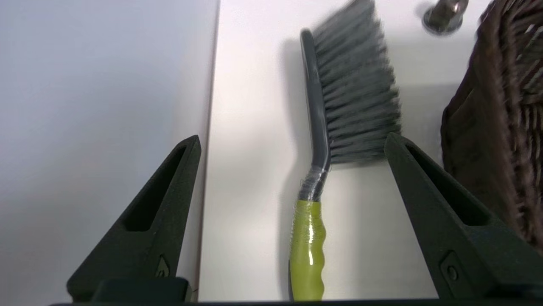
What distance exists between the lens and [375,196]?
0.822ft

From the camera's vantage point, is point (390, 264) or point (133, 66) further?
point (133, 66)

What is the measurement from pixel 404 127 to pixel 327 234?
4.94 inches

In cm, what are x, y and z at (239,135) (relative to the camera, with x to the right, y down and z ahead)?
(-3.7, -2.2, 28.4)

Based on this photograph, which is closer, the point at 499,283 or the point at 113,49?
the point at 499,283

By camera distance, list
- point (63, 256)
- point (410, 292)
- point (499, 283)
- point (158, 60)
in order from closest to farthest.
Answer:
point (499, 283), point (410, 292), point (63, 256), point (158, 60)

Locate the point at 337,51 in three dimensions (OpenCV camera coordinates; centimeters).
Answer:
(5.9, -10.1, 26.1)

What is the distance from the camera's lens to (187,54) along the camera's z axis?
0.32 m

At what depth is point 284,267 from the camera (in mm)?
247

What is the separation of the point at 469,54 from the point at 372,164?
0.15 m

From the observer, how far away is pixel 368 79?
243mm

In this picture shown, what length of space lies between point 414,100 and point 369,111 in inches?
2.52

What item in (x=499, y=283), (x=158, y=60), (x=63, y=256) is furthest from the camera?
(x=158, y=60)

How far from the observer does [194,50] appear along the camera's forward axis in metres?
0.32

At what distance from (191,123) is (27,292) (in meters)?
0.24

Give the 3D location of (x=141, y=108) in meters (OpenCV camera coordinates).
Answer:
(-0.153, -0.055, 0.311)

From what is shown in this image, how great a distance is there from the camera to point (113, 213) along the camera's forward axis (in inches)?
11.16

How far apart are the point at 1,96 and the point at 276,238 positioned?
0.40 metres

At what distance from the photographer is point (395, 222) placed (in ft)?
0.80

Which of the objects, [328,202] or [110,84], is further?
[110,84]

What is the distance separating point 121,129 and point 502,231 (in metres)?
0.34

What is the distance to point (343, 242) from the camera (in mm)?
245

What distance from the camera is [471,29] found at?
28.0 centimetres
